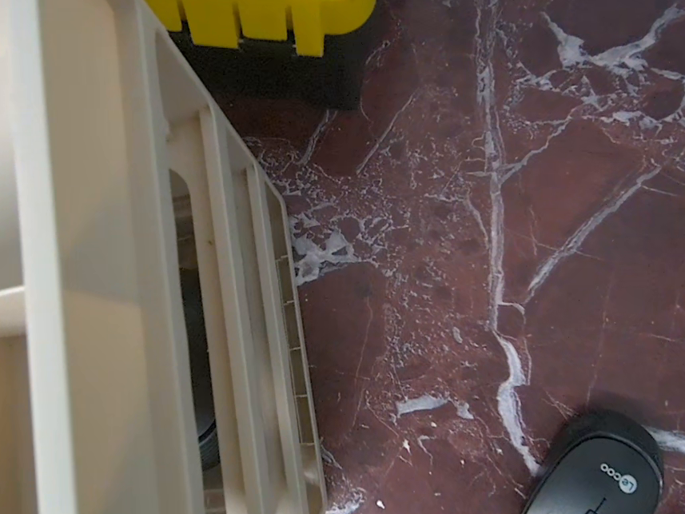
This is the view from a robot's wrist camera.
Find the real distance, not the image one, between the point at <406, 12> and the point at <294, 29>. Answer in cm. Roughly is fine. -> 18 cm or so.
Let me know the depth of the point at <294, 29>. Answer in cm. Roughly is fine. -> That's 26 cm.
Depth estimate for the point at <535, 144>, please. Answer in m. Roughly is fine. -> Close to 0.39 m.
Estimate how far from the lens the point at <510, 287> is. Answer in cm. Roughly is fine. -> Around 37 cm.
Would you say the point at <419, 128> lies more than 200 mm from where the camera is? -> Yes
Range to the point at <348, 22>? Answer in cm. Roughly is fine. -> Roughly 26 cm.
